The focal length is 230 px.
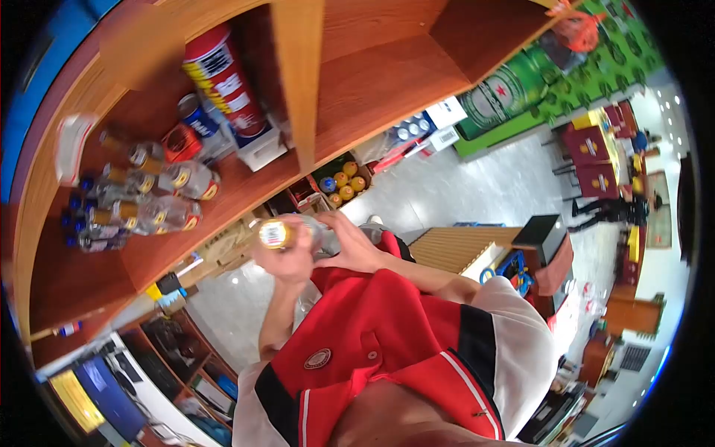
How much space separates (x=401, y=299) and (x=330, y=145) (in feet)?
1.289

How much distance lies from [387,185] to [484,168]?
96.6cm

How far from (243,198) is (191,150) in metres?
0.176

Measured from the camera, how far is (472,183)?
173.8 cm

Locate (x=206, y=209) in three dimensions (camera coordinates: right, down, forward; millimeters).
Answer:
(-337, -2, 477)

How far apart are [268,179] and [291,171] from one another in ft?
0.185

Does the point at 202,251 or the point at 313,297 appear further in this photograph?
the point at 202,251

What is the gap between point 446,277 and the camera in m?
0.433

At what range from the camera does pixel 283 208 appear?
123.4cm

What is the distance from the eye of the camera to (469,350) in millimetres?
184

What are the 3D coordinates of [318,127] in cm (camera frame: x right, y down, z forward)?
(-6.7, -20.4, 53.5)

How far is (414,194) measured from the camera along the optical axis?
1713mm

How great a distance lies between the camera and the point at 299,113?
240mm

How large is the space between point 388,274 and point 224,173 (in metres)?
0.437

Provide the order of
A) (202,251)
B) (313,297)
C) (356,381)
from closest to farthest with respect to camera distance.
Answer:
1. (356,381)
2. (313,297)
3. (202,251)

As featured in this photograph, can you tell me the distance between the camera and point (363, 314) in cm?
32.4

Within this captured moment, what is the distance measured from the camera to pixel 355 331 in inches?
11.43

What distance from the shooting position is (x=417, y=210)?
166.8cm

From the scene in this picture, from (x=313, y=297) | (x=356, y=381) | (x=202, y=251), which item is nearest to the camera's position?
(x=356, y=381)

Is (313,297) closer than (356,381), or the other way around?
(356,381)

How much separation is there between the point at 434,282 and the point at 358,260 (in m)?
0.163

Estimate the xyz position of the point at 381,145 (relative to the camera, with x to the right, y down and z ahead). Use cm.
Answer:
(15.7, -28.9, 99.2)
